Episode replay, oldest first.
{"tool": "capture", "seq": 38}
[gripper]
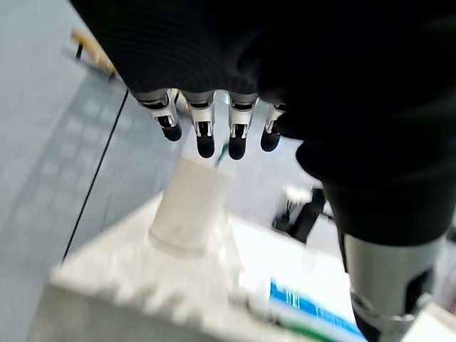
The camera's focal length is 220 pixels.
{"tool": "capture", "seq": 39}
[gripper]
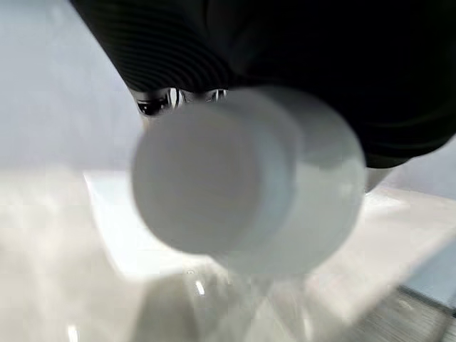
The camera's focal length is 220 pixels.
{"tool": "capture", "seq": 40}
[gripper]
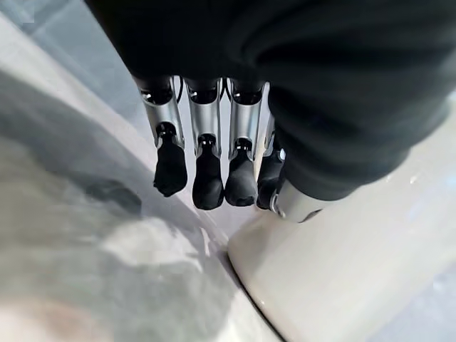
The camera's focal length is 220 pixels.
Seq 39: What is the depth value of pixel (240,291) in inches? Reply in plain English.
It's roughly 6.7in from the lens.
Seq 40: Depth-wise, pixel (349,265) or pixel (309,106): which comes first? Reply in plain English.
Pixel (309,106) sits closer.
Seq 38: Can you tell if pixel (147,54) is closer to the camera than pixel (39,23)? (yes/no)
yes
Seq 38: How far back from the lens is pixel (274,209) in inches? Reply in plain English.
Looks like 27.6in.
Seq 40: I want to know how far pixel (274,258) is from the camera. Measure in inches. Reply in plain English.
Around 6.1in.
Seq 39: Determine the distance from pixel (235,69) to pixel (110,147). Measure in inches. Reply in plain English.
About 19.6in.
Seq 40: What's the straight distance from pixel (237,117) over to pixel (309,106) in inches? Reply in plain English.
About 3.1in apart.
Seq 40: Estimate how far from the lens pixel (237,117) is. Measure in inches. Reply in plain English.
Depth: 5.3in.
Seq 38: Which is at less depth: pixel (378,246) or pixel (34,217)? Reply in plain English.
Pixel (378,246) is in front.
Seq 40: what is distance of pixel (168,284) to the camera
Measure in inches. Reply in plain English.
I'd estimate 3.6in.
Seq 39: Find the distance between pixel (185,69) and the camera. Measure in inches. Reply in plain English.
2.8in or so.
